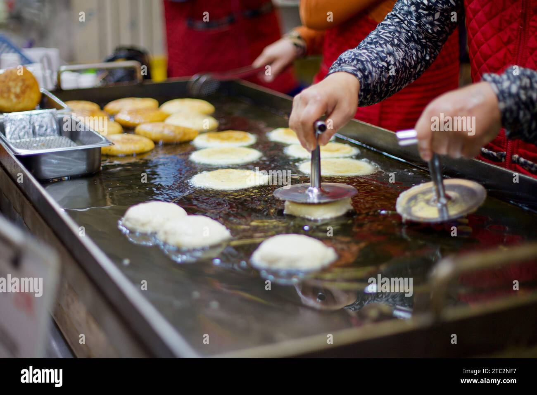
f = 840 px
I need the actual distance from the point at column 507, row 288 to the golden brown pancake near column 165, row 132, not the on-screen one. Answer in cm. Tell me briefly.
Around 65.2 centimetres.
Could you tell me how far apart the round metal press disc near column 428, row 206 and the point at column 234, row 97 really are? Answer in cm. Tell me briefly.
roughly 79.5 centimetres
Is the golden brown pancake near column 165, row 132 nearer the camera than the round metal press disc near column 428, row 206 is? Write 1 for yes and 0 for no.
0
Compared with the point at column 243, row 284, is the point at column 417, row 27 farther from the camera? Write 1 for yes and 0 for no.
1
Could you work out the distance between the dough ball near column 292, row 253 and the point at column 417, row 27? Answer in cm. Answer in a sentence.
The distance is about 36.8 centimetres.
